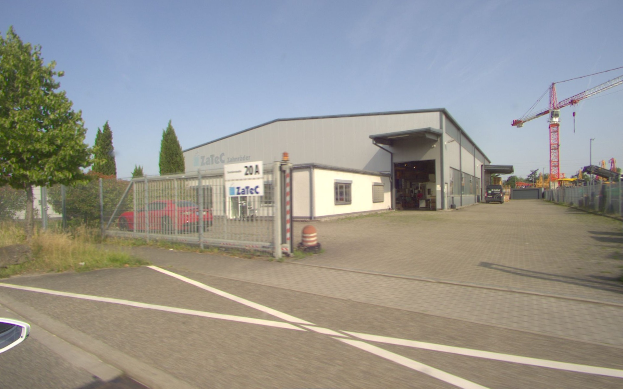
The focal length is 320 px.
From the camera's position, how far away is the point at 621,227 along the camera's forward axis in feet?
44.8

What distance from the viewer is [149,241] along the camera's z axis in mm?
9585

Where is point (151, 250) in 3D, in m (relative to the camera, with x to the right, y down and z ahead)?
(-4.38, 1.31, 8.70)

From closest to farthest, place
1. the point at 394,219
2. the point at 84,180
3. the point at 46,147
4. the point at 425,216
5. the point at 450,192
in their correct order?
the point at 46,147 → the point at 84,180 → the point at 394,219 → the point at 425,216 → the point at 450,192

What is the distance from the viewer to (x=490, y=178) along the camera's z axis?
6654 centimetres

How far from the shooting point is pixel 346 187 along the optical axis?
20.2 meters

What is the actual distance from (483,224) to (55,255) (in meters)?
15.8

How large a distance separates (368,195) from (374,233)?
37.4ft

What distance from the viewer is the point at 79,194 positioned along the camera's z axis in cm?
1391

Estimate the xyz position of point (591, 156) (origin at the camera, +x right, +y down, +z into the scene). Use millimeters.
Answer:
(36110, -5423, 41118)

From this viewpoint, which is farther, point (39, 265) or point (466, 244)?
point (466, 244)

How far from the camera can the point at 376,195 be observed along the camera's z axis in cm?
2432

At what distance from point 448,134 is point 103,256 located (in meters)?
26.2

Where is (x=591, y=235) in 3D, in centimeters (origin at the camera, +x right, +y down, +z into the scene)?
(966, 117, 1100)

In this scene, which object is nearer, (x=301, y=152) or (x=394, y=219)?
(x=394, y=219)

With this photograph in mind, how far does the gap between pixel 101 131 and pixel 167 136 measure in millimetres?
10416

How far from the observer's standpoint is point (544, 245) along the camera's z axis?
878 cm

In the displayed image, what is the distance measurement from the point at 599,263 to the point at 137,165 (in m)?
46.2

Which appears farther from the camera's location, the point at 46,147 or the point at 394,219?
the point at 394,219

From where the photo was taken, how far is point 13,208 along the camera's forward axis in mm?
14989

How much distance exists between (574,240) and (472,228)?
3682 mm

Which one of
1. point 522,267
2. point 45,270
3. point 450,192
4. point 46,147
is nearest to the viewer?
point 522,267

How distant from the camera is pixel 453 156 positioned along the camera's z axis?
28.5 metres
